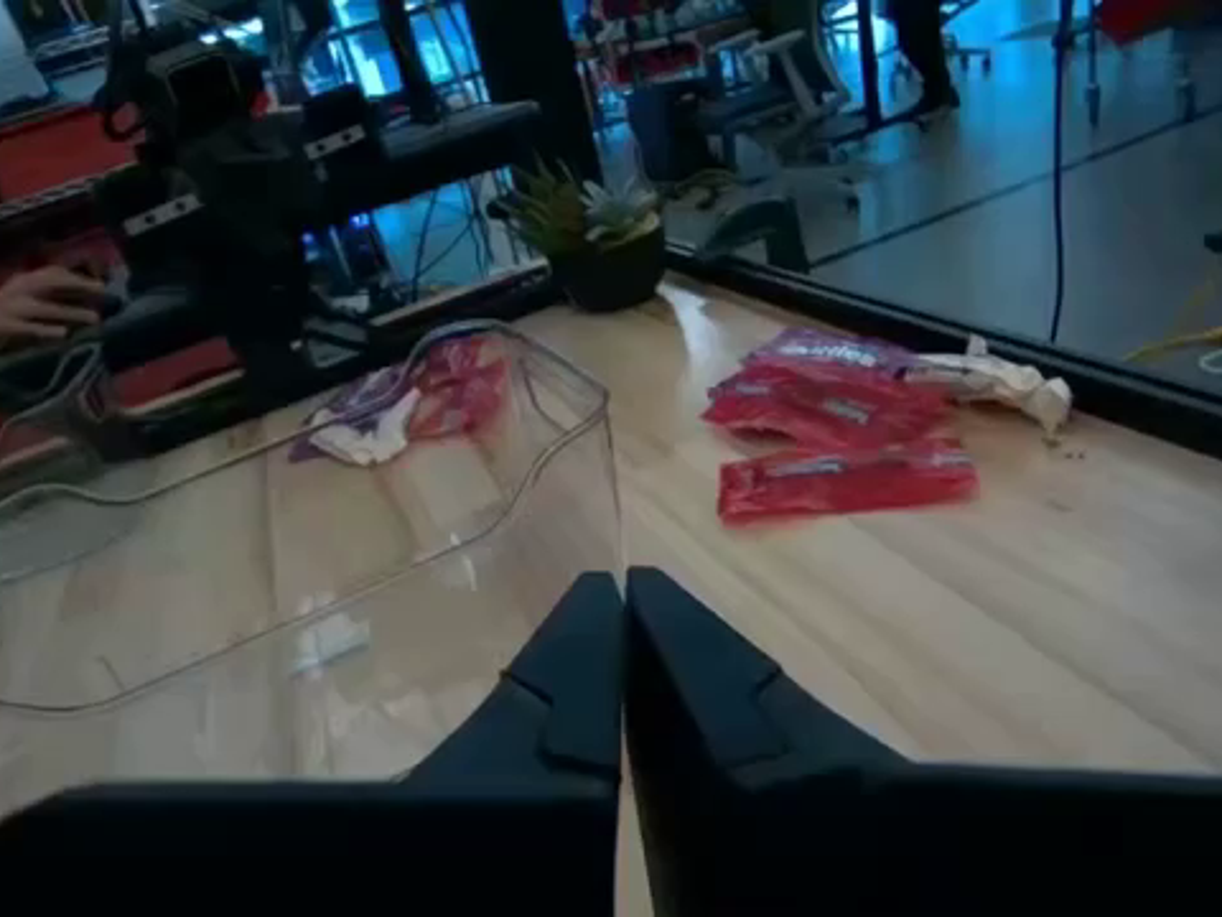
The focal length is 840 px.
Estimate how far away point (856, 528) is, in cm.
35.2
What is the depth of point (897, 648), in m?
0.288
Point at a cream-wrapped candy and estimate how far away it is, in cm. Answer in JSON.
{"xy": [978, 378], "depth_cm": 39.8}
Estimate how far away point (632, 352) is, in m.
0.595
